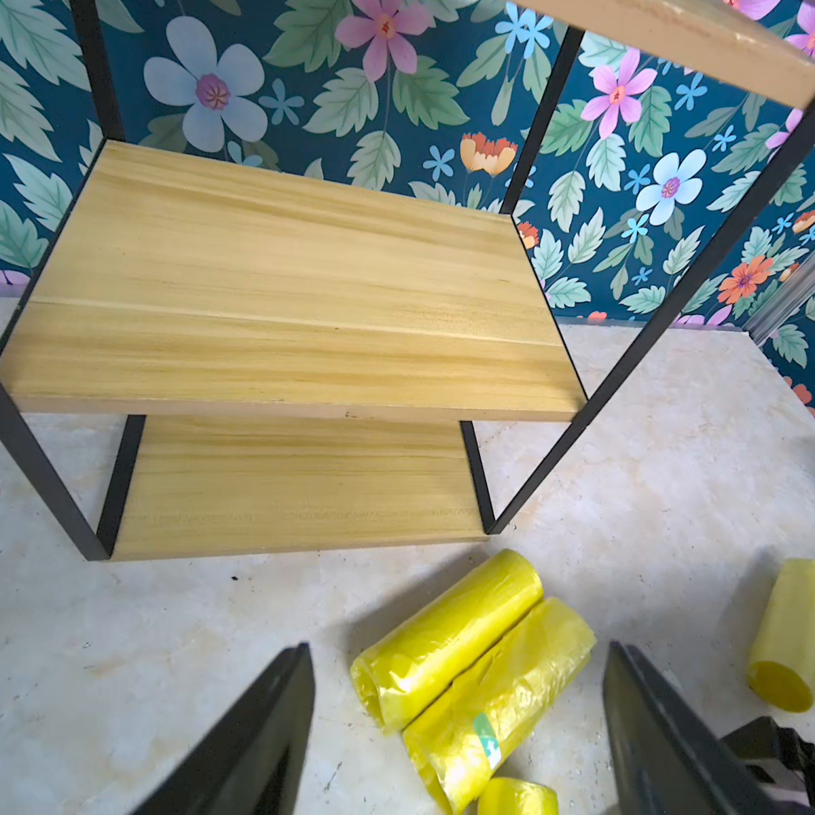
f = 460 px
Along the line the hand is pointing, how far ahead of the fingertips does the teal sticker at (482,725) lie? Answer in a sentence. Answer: Looking down the gripper's axis, the fingertips are behind the teal sticker at (482,725) by 4.1in.
